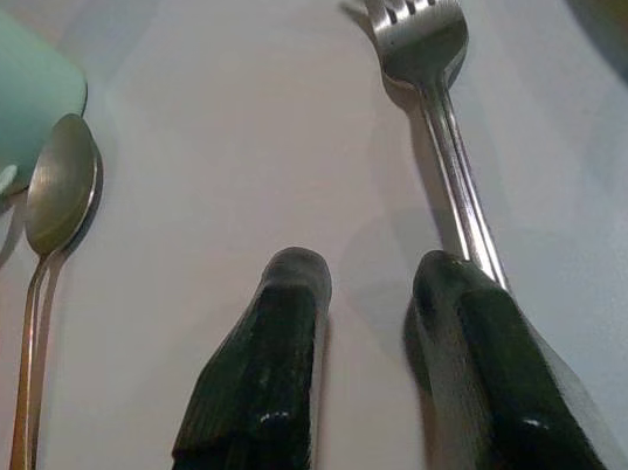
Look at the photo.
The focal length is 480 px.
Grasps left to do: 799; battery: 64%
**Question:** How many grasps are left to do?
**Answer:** There are 799 grasps left to do.

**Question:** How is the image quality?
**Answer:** A bit soft and grainy.

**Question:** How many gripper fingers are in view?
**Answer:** Two fingers.

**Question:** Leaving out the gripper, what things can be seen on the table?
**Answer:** There is a metal fork, a metal spoon and part of a pale green object that looks like a cup.

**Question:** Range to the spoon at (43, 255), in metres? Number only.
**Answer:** 0.180

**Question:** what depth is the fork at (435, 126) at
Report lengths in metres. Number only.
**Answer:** 0.114

